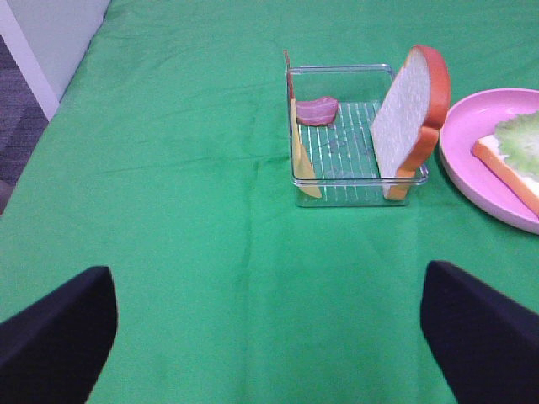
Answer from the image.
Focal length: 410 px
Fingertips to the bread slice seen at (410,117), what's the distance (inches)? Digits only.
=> 12.7
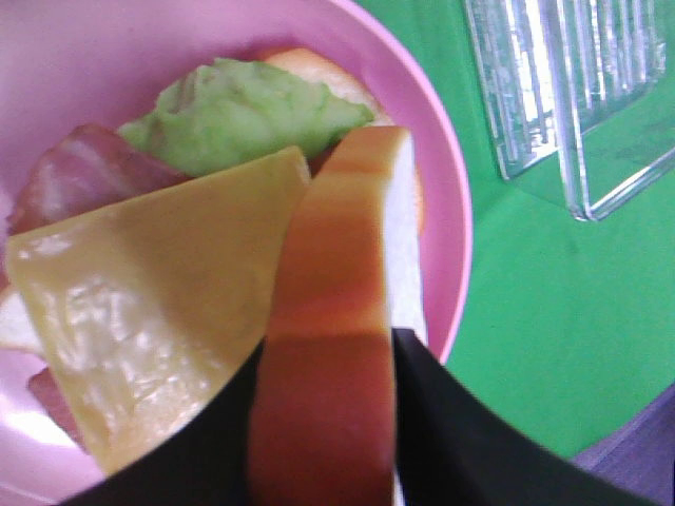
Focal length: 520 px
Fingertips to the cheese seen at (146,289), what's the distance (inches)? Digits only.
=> 2.3
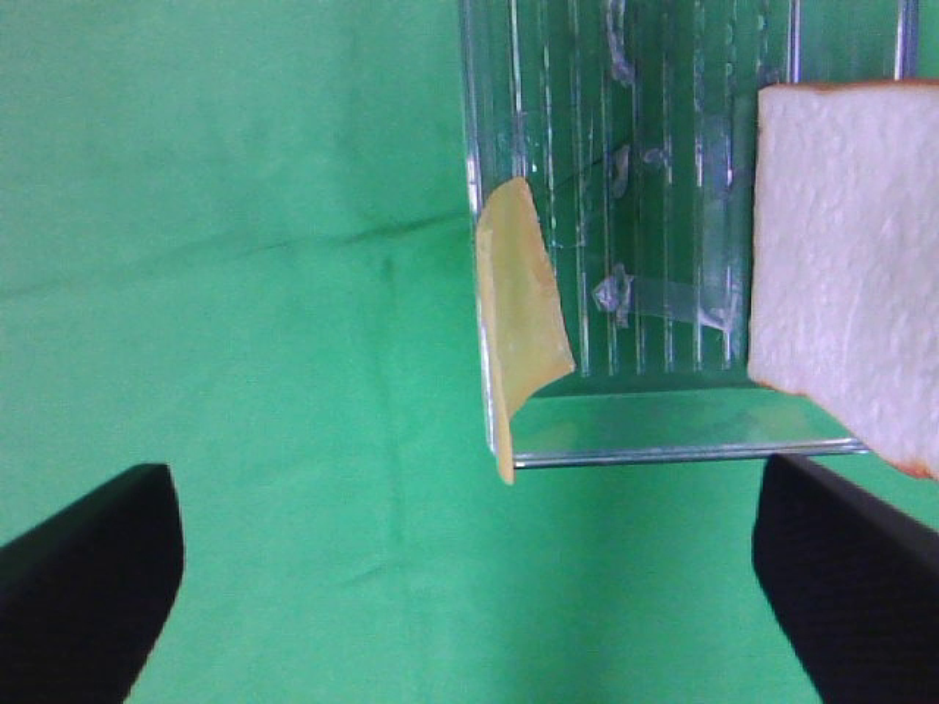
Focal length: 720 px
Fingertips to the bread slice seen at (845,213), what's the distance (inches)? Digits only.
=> 6.3
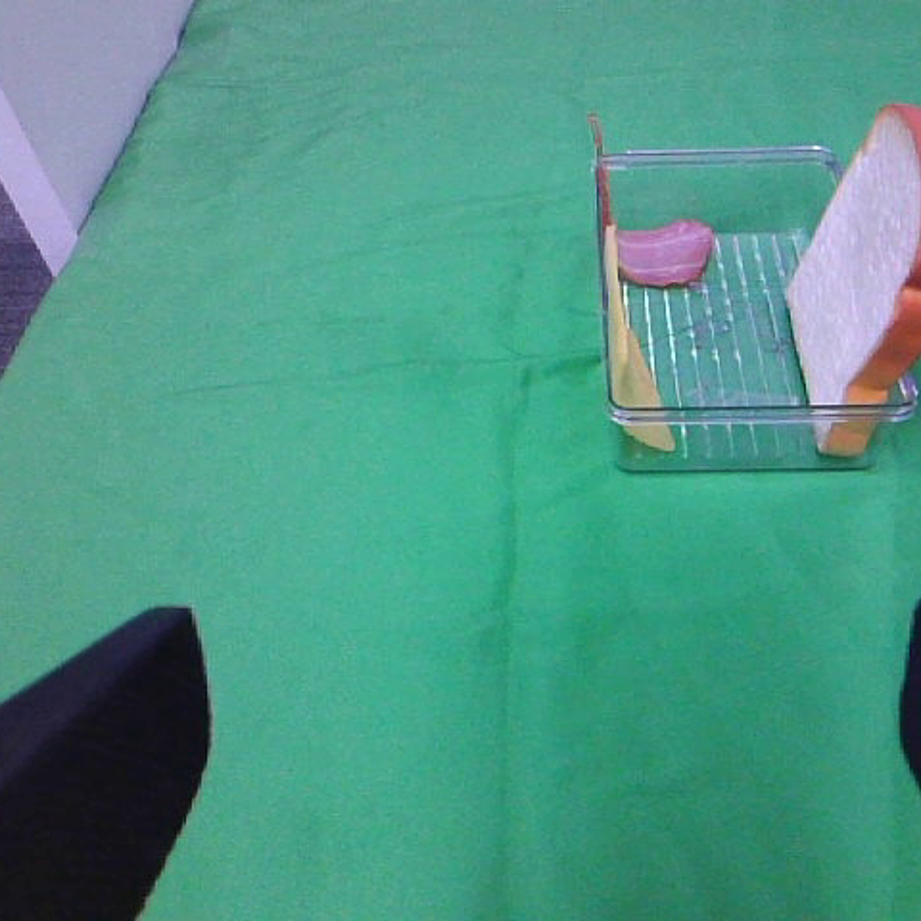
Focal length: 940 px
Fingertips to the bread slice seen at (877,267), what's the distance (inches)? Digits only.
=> 12.7
